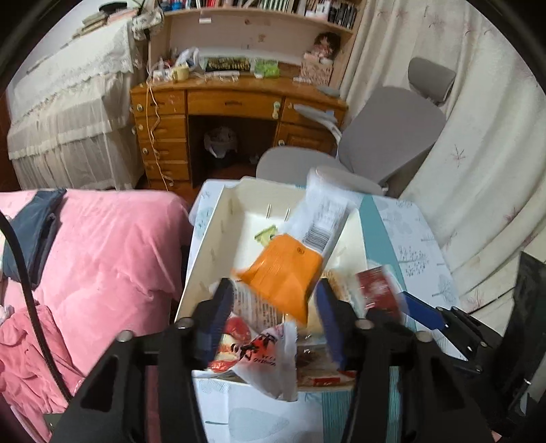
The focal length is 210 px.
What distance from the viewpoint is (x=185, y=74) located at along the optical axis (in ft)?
2.671

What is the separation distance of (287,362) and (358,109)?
43.80 inches

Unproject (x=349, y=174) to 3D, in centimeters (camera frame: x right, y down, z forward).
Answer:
(22.8, -16.3, 56.5)

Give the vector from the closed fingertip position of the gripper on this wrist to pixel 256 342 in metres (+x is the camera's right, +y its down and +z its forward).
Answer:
(-0.014, 0.071, 0.047)

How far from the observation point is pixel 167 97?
82.3 cm

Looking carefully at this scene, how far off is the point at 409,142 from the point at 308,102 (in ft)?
1.896

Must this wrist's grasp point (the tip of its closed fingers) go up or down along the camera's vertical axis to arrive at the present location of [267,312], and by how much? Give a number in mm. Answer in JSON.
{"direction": "down", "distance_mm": 68}

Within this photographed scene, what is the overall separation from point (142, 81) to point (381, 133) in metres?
1.358

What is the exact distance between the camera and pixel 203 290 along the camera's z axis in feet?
0.980

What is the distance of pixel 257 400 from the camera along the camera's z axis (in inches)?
8.95

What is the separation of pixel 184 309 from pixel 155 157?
121.6 cm

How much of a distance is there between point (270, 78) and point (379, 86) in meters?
0.643

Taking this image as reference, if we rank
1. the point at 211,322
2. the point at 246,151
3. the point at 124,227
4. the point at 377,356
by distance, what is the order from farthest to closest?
the point at 246,151 → the point at 124,227 → the point at 211,322 → the point at 377,356

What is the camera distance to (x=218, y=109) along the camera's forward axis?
93.2 cm

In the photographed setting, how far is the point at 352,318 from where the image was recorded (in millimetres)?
81

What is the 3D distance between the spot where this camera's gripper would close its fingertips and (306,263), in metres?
0.027

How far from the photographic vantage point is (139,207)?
542 mm

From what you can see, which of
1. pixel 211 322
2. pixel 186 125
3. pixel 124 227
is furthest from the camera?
pixel 186 125

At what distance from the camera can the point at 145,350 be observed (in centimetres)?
6.4

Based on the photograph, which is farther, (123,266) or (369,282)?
(123,266)

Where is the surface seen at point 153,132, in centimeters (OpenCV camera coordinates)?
(-68.0, -56.8, 96.9)

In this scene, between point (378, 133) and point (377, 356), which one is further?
point (378, 133)

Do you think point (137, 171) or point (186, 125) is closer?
point (186, 125)

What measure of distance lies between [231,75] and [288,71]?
1.643 feet

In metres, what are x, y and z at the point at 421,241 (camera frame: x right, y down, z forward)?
(0.421, 0.031, 0.481)

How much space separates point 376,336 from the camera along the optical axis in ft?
0.217

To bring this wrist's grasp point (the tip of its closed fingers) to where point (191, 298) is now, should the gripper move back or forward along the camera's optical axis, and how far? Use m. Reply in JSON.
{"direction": "forward", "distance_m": 0.121}
